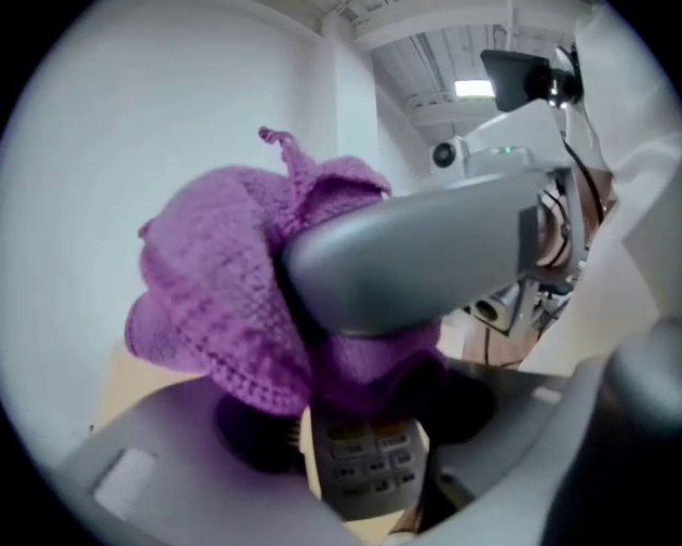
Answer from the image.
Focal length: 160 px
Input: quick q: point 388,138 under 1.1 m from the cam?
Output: no
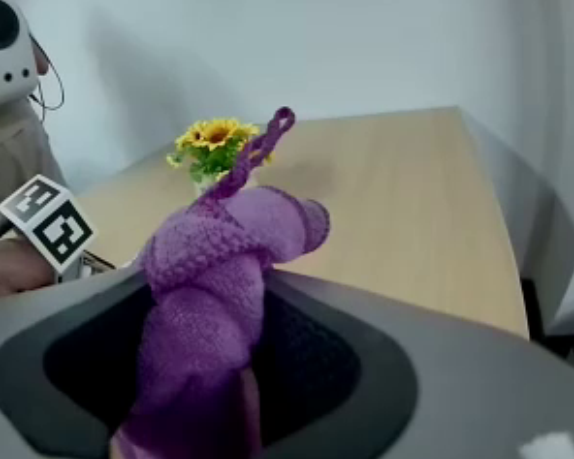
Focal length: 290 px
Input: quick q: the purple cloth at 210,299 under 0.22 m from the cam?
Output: yes
